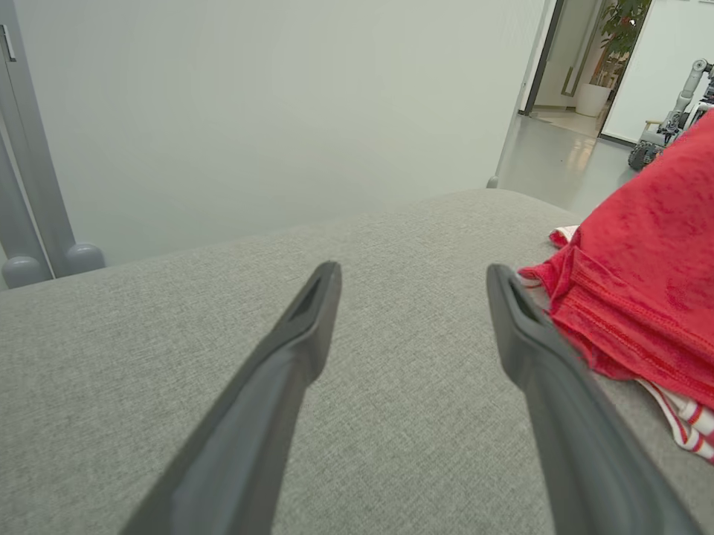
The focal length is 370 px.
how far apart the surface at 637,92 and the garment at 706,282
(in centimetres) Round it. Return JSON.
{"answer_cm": 362}

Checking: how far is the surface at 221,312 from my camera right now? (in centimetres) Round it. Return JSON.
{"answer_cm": 25}

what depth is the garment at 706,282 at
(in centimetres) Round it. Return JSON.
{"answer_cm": 21}

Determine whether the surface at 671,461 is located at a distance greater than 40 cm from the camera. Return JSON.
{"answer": false}

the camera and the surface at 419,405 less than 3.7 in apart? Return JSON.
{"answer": false}

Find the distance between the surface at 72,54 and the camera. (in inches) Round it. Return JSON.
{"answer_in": 17}

